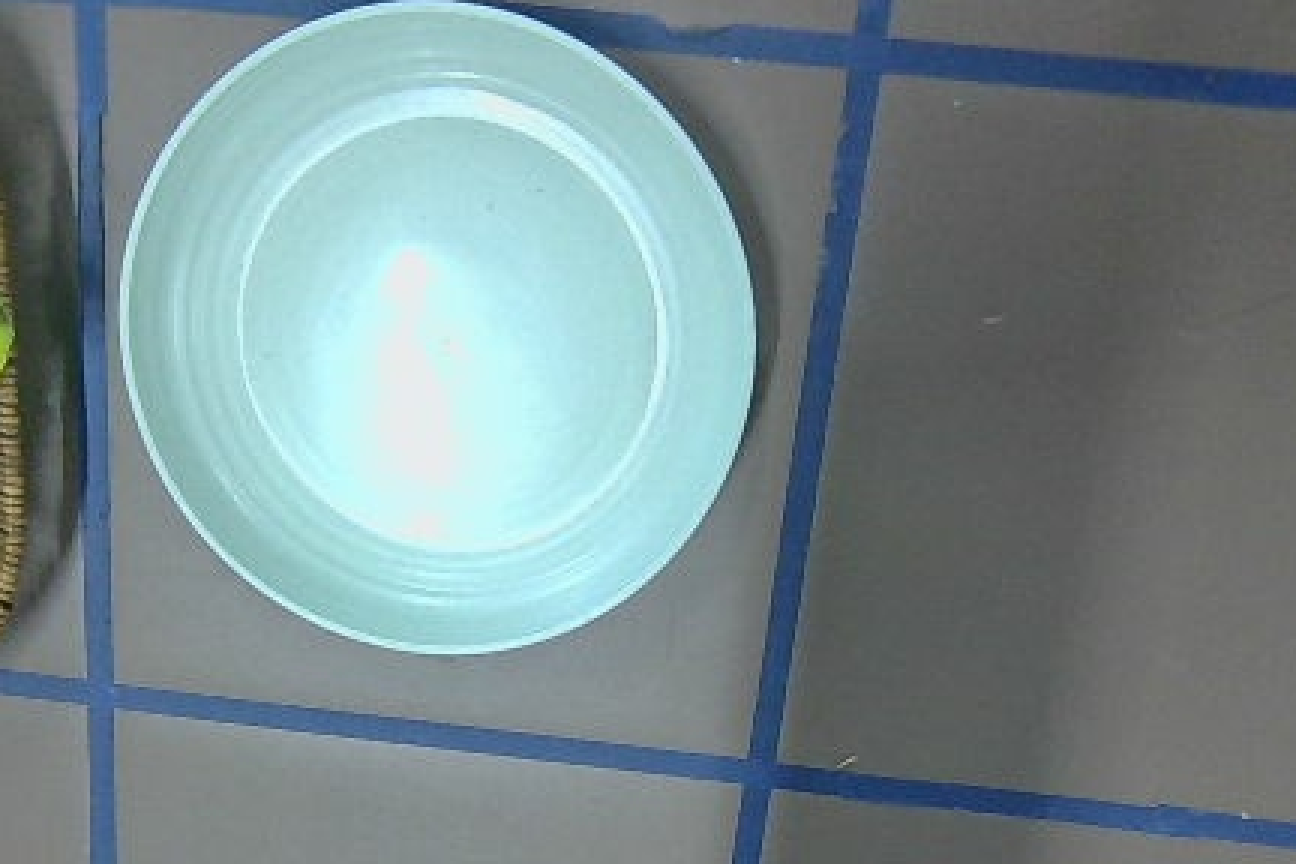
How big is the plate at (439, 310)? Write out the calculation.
Actual size ≈ 19.6 cm
Opposite edges: (438, 1), (438, 652)
Size in the image = 652 - 1 = 651 px
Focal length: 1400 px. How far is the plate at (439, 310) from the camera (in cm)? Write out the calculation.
Distance = focal length * actual size / size in the image = 1400 * 19.6 / 651 = 42.2 cm
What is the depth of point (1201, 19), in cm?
40.4
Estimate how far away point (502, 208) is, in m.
0.430
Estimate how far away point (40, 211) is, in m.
0.452
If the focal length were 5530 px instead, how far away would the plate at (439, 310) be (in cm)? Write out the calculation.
Distance = focal length * actual size / size in the image = 5530 * 19.6 / 651 = 166.5 cm
